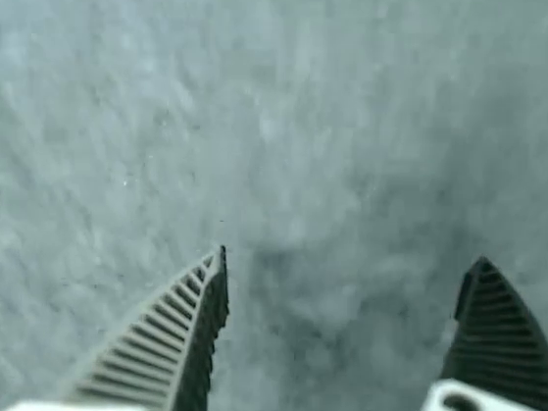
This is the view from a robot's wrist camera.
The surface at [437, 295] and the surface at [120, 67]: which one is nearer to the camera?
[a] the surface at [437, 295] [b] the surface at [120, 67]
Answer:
[b]
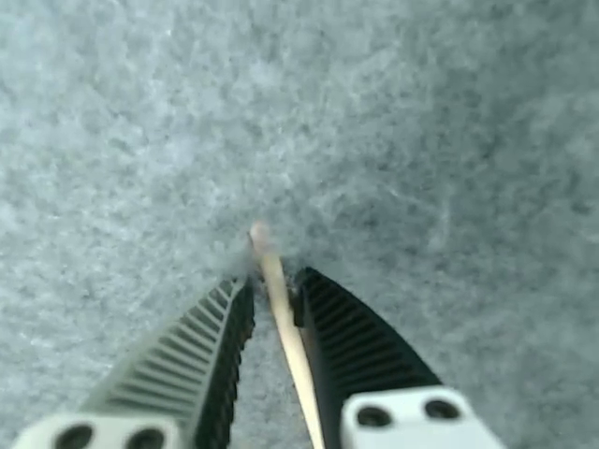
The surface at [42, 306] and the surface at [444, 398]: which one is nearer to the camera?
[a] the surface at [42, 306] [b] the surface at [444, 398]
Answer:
[b]
